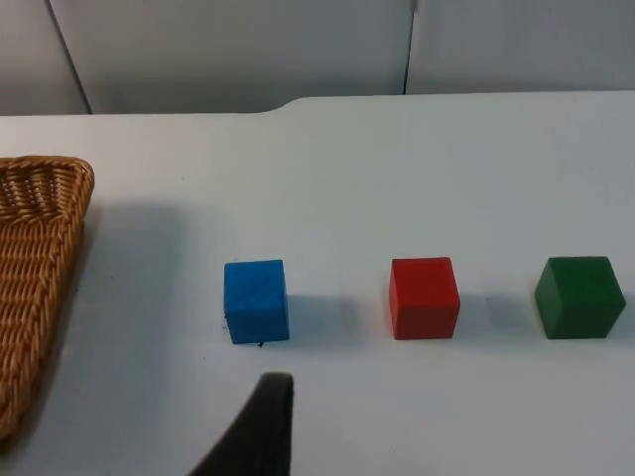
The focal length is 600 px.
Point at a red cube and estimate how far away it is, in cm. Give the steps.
Pixel: (424, 293)
Opposite edges: (422, 258), (426, 338)
Span in the image = √((426 - 422)² + (338 - 258)²) = 80 px
Actual span ≈ 6.4 cm
Distance = focal length × actual span / span in the image = 600 × 6.4 / 80 = 48.0 cm
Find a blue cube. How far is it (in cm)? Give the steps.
Pixel: (256, 317)
Opposite edges: (252, 262), (258, 342)
Span in the image = √((258 - 252)² + (342 - 262)²) = 80 px
Actual span ≈ 6.5 cm
Distance = focal length × actual span / span in the image = 600 × 6.5 / 80 = 48.8 cm
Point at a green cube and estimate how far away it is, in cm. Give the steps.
Pixel: (580, 301)
Opposite edges: (535, 297), (623, 297)
Span in the image = 623 - 535 = 88 px
Actual span ≈ 6.8 cm
Distance = focal length × actual span / span in the image = 600 × 6.8 / 88 = 46.4 cm
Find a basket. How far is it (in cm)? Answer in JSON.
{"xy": [45, 193], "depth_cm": 55.6}
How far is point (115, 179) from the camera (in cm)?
61.8
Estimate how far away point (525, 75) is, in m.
0.718
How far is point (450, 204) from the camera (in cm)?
58.4
